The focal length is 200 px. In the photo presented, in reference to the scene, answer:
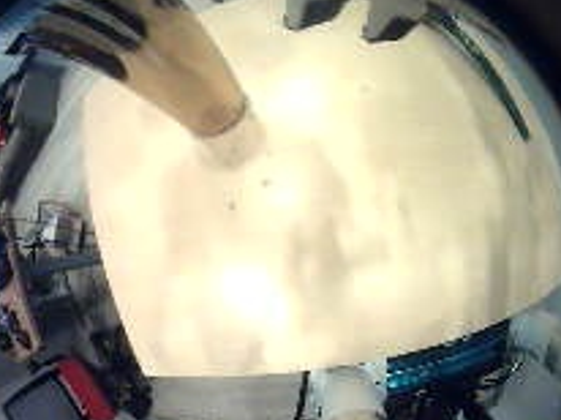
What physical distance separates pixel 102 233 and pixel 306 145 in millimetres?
410

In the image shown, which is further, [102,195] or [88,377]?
[88,377]

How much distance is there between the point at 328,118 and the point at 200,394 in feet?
5.102

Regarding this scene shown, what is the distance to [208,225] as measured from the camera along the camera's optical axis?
0.297 m

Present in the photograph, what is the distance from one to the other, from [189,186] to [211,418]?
1.585 metres

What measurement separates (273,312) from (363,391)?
0.588 feet

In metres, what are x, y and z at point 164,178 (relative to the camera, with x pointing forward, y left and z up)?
(0.317, 0.186, 0.064)

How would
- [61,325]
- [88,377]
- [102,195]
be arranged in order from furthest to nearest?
1. [61,325]
2. [88,377]
3. [102,195]

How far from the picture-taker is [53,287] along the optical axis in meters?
1.011

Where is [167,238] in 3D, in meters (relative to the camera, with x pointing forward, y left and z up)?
(0.302, 0.183, -0.037)

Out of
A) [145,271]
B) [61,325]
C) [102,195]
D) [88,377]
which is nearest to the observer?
[145,271]

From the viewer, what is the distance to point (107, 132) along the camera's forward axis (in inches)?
13.93

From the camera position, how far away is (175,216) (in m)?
0.305

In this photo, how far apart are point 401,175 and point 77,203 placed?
6.445ft

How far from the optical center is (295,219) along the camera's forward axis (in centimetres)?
28.5

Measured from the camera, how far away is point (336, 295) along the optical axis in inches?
10.40

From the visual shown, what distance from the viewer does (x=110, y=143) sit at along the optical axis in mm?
349

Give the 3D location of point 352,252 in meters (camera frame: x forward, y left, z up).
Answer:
(0.271, -0.097, -0.051)

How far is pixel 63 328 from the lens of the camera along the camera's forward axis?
90.2 cm

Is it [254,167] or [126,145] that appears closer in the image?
[254,167]

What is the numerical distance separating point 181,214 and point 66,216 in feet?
5.176

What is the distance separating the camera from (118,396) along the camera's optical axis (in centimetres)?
72.3

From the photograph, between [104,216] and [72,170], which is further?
[72,170]
